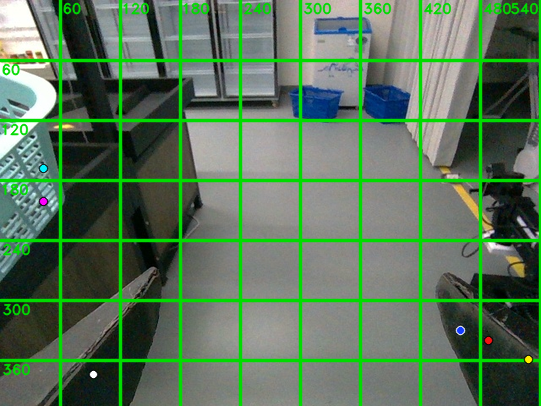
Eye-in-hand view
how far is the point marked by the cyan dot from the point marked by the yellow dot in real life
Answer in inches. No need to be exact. Approx. 18 inches
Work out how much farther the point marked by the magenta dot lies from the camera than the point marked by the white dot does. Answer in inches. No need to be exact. Approx. 13 inches
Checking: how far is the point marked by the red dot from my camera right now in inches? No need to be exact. Approx. 3 inches
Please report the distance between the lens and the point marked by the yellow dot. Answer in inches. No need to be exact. Approx. 3 inches
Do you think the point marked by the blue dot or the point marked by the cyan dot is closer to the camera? The point marked by the blue dot
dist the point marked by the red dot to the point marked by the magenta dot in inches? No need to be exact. Approx. 18 inches
